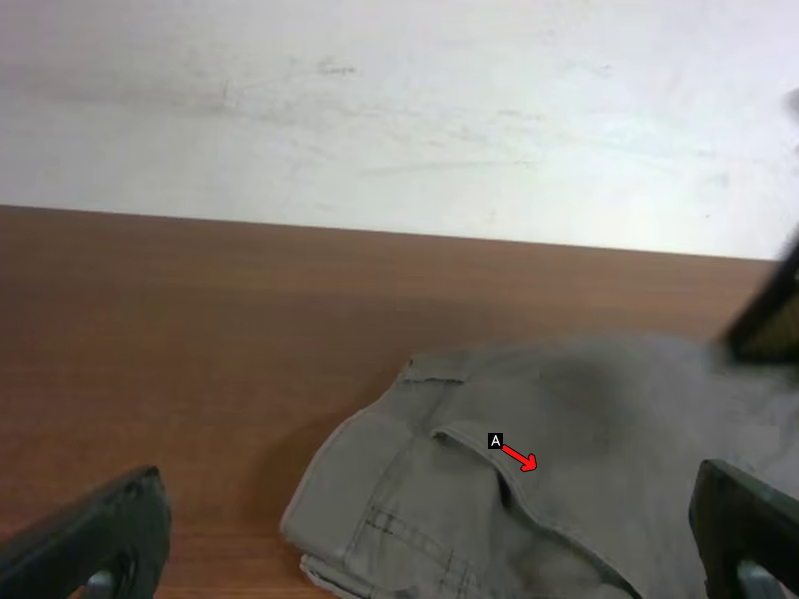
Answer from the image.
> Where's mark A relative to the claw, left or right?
Right
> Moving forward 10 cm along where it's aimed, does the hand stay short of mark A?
Yes
